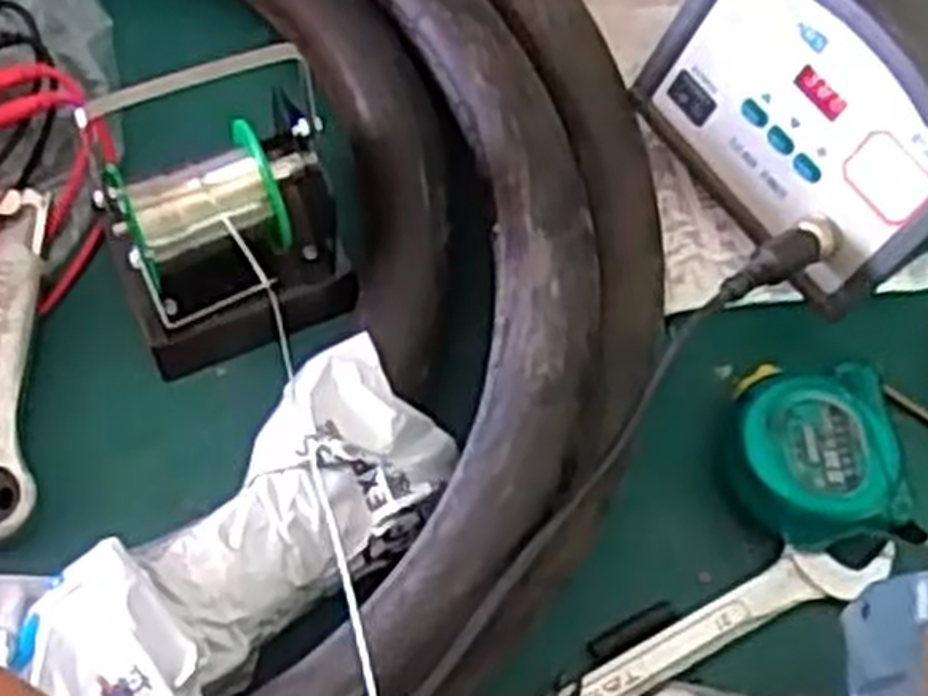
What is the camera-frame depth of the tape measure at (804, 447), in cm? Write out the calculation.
Opposite edges: (720, 457), (903, 457)
Real span across the line of sight ≈ 7.1 cm
Span in pixels = 903 − 720 = 183 px
Focal length ≈ 1270 px
Depth = focal length × real span ÷ span in pixels = 1270 × 7.1 ÷ 183 = 49.3 cm
